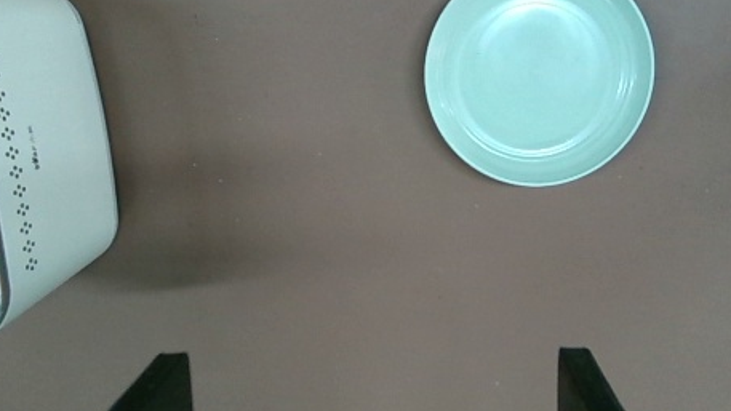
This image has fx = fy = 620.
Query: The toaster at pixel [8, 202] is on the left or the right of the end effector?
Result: left
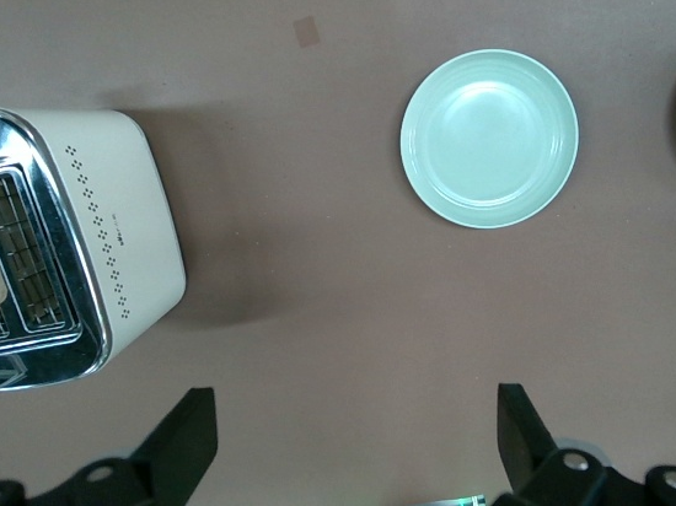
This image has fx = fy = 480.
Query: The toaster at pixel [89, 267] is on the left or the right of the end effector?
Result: left
